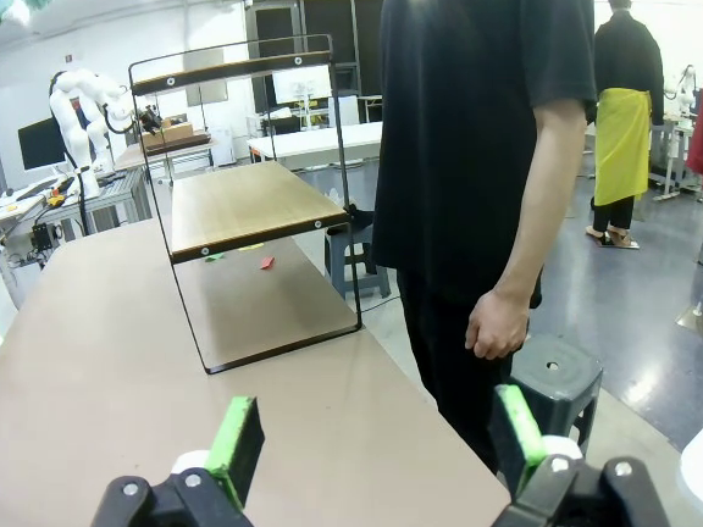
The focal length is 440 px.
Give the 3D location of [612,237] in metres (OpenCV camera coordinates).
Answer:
(1.952, -0.210, 2.897)

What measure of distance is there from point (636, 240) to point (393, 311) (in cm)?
211.7

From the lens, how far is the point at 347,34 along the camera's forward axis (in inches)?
283.97

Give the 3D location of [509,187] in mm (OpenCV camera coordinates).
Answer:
(205, -100, 542)

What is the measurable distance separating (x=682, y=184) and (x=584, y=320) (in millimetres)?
3539

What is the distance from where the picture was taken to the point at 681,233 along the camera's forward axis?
9.719 feet

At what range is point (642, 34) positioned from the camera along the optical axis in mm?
2063

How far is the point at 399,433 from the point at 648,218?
12.903ft

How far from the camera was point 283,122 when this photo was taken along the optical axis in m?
5.729

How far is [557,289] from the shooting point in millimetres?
2392

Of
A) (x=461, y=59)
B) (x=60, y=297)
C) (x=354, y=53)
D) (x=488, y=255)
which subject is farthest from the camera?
(x=354, y=53)

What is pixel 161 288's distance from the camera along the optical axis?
74.3 cm

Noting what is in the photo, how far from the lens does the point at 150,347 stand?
1.892ft

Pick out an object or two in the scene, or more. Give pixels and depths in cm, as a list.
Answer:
- shelf (243, 203): 59.5 cm

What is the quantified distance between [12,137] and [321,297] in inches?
279.49

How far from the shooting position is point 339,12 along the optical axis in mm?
6999

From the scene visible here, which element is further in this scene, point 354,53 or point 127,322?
point 354,53
